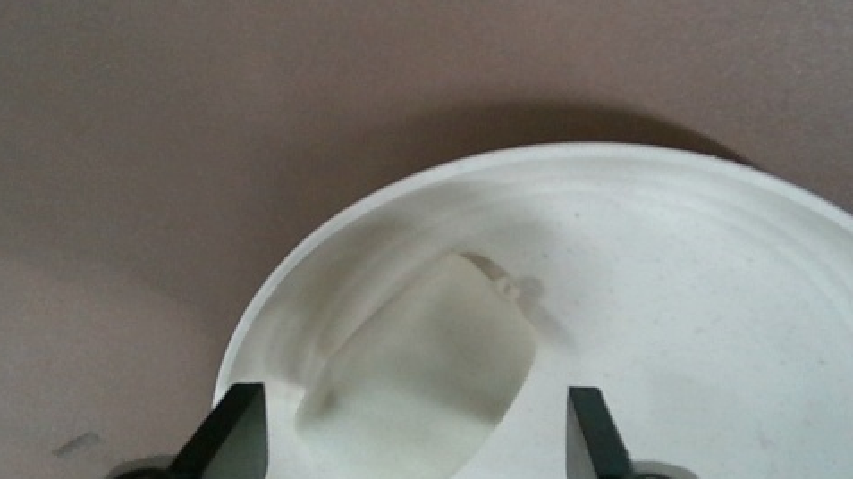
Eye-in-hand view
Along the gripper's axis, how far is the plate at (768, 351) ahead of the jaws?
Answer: 1.6 centimetres
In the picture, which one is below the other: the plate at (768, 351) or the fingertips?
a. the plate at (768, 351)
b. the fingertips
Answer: b
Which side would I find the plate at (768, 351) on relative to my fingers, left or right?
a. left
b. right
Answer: b
